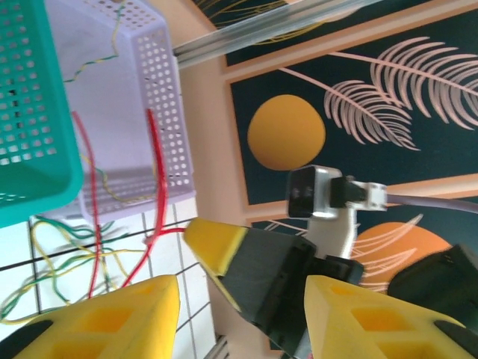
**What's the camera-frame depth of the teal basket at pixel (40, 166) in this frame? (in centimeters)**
about 28.9 centimeters

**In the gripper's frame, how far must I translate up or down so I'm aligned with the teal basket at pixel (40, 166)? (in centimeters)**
down by 4.3 centimeters

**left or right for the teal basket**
left

